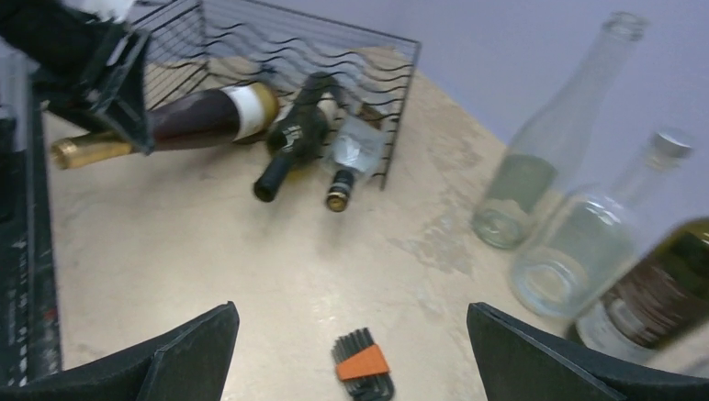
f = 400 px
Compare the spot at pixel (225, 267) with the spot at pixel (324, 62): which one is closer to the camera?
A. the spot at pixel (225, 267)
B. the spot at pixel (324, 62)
A.
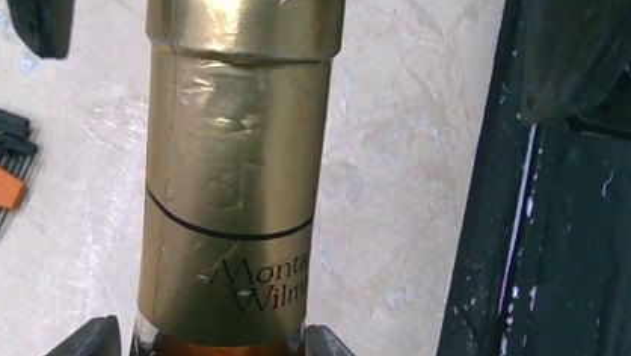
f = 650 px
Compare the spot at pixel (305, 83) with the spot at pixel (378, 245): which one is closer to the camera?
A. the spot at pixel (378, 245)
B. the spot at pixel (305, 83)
B.
